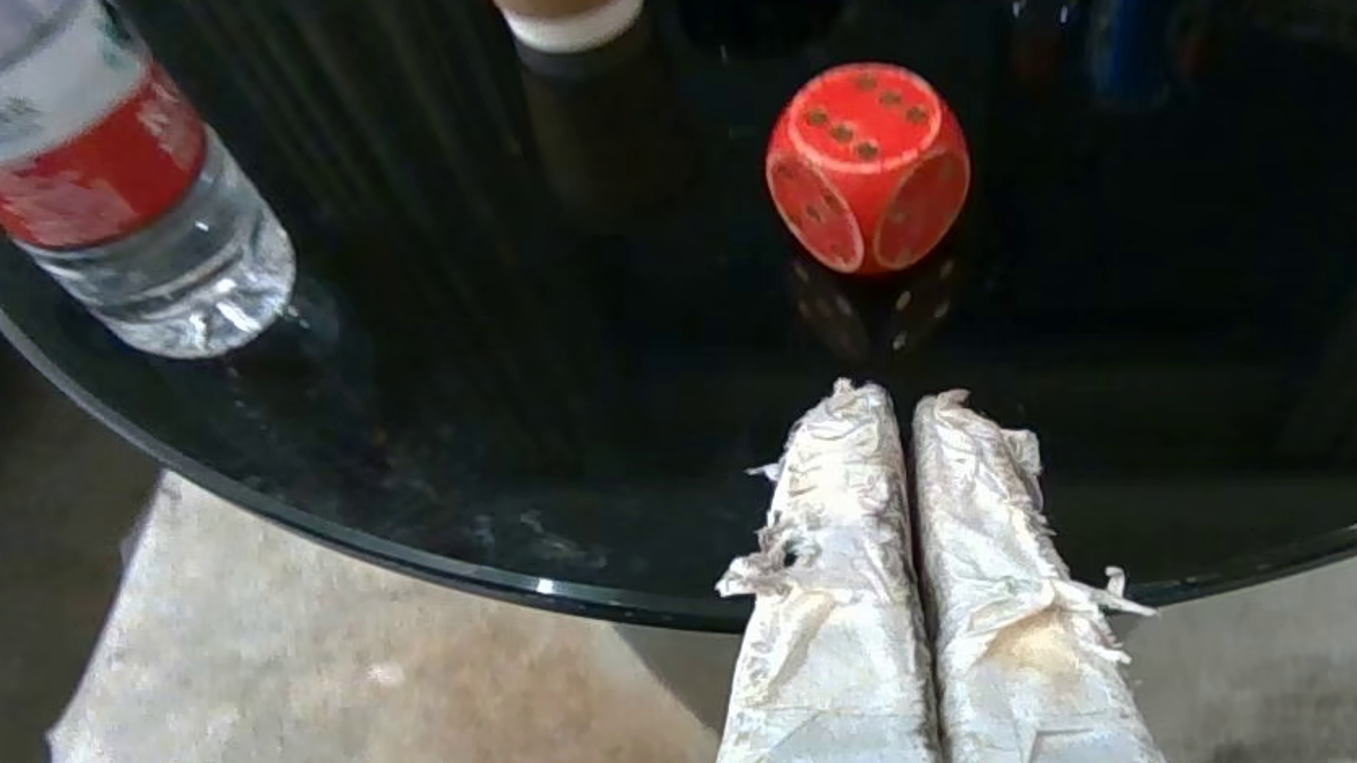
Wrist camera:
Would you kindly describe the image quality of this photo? Somewhat soft and grainy
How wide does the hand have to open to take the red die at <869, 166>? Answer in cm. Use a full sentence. Width-wise, the red die at <869, 166> comes in at 6.5 centimeters.
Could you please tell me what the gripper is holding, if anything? The gripper does not appear to be holding anything.
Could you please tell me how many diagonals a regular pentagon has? Five diagonals
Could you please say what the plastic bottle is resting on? The bottle is standing on a dark, glossy table with a curved edge.
